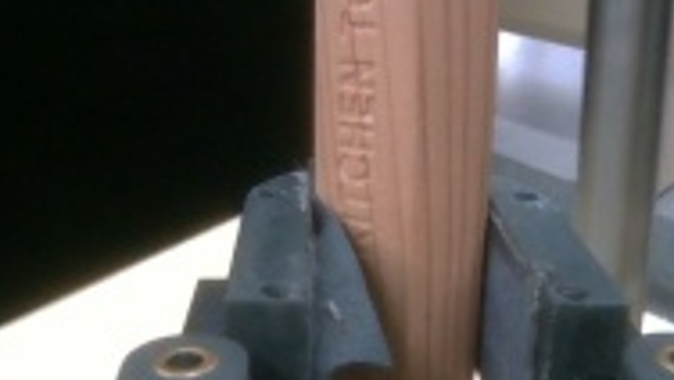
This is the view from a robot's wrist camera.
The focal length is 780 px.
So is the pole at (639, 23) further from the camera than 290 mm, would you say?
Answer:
No.
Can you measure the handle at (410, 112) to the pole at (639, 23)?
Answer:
91 mm.
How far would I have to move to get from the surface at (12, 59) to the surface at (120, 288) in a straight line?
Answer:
610 mm.
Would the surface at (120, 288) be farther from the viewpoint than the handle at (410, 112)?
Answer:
Yes.
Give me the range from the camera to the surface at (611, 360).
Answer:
77 mm.
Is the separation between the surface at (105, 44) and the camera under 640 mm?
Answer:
No.
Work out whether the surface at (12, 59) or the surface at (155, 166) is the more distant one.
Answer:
The surface at (155, 166).
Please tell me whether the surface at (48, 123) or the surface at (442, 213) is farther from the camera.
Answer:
The surface at (48, 123).
